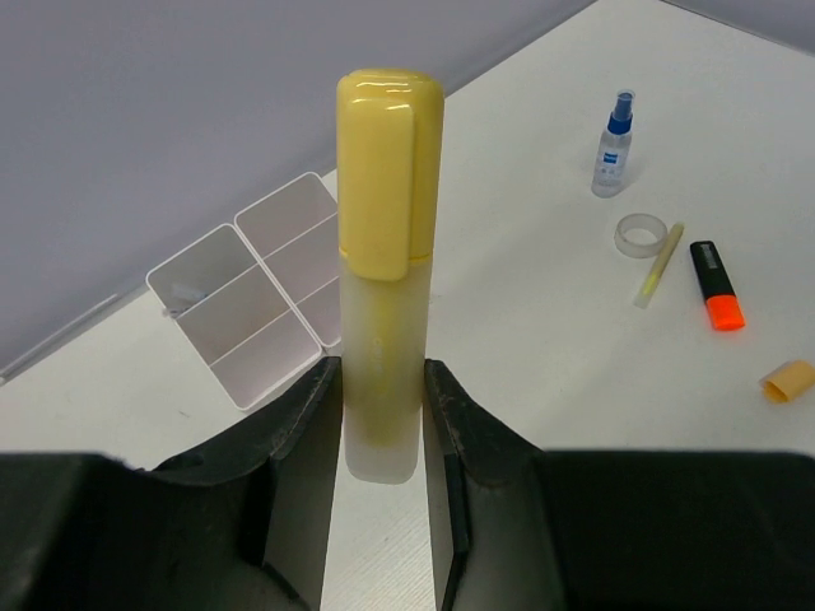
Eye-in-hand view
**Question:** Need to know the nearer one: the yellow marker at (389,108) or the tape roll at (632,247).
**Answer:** the yellow marker

